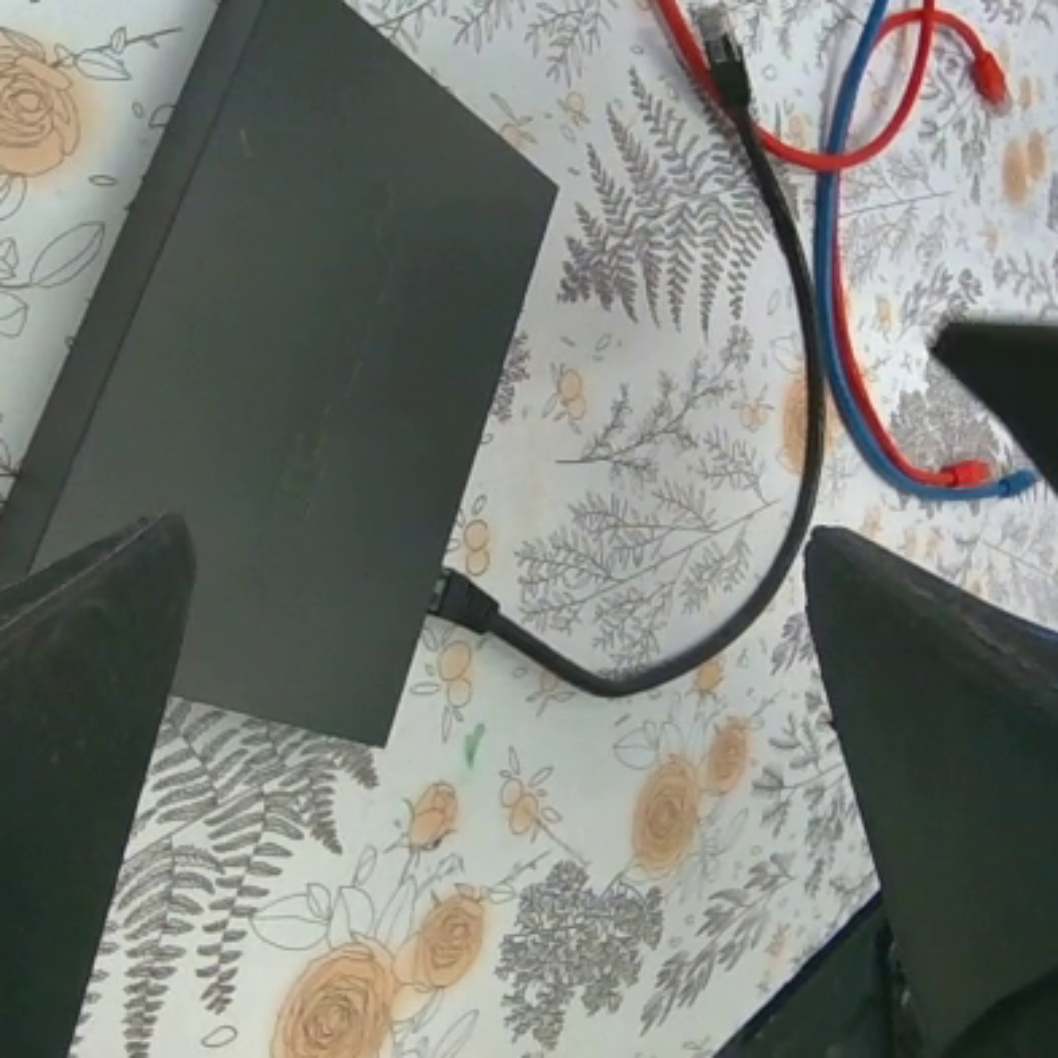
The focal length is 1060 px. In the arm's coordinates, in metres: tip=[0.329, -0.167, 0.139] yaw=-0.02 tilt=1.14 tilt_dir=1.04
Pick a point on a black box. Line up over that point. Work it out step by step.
Black box: pixel (284, 370)
Spot straight below the gripper: (103, 518)
Error right in the image ≈ 0.028 m
Error up in the image ≈ 0.033 m
Image right, in the arm's axes = (cos(yaw), sin(yaw)) = (cos(-0.02), sin(-0.02)) = (1.000, -0.020)
Image up, in the arm's axes = (-sin(yaw), cos(yaw)) = (0.020, 1.000)
Move = error right × image right + error up × image up = 0.028 × (1.000, -0.020) + 0.033 × (0.020, 1.000) = (0.029, 0.032) m
Target = tip + move = (0.329, -0.167) + (0.029, 0.032) = (0.358, -0.135) m
Length of the move = √(0.029² + 0.032²) = 0.043 m
Lined up before the move (within 0.02 m)? 0.043 ≥ 0.02, so no
